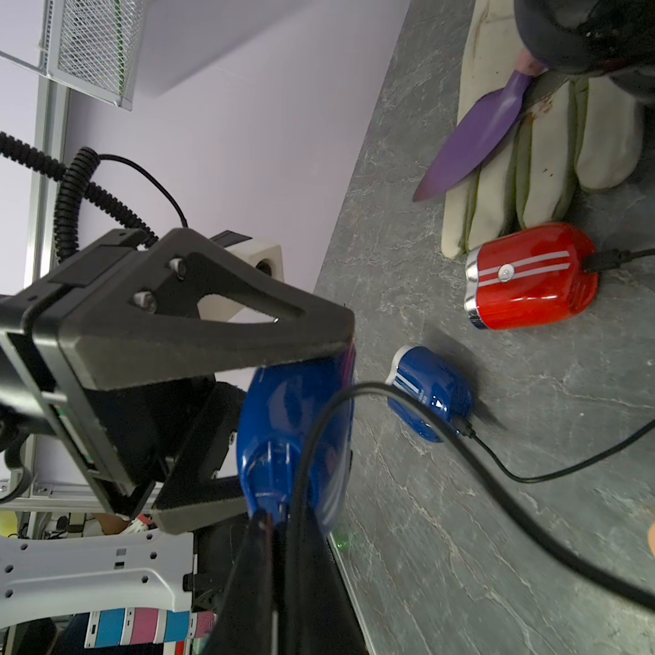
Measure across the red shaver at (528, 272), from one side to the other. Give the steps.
True size ≈ 5.3 cm
Opposite edges: (522, 231), (536, 325)
Size in the image = √((536 - 522)² + (325 - 231)²) = 95 px
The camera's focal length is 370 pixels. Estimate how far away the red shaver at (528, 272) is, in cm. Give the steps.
Depth = focal length × true size / size in the image = 370 × 5.3 / 95 = 20.6 cm
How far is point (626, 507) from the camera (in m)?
0.178
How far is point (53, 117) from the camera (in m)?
0.450
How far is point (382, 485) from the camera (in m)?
0.345
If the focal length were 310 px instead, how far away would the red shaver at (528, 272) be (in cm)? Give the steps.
Depth = focal length × true size / size in the image = 310 × 5.3 / 95 = 17.3 cm
